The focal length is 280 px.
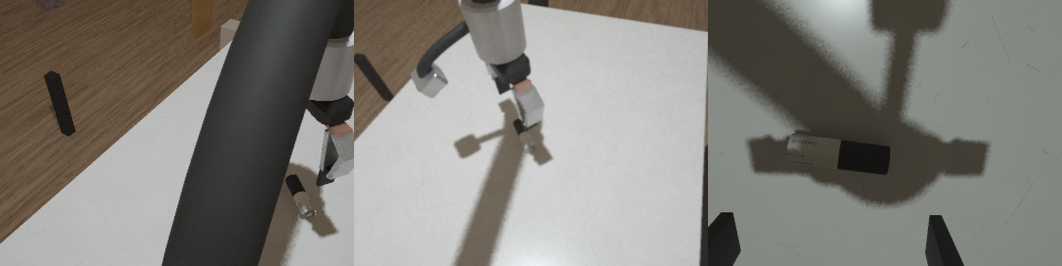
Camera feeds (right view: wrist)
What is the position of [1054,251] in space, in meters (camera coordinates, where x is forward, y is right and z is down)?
(0.269, 0.155, 0.109)

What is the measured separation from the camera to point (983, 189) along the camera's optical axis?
234 millimetres

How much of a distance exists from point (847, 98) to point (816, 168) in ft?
0.205

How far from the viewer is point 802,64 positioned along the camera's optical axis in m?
0.182

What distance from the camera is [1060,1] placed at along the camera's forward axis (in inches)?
6.83

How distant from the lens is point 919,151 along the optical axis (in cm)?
21.5

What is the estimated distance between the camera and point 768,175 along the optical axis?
219mm

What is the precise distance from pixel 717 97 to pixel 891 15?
0.129m

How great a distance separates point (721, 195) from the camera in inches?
8.86

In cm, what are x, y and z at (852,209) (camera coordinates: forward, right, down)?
(23.7, -2.7, 6.5)

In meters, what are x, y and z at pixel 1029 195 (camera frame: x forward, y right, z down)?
(0.238, 0.117, 0.051)

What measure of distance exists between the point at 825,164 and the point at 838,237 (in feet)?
0.300

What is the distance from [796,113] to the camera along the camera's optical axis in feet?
0.646

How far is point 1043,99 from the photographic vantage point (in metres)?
0.201

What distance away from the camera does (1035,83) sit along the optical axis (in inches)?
7.70
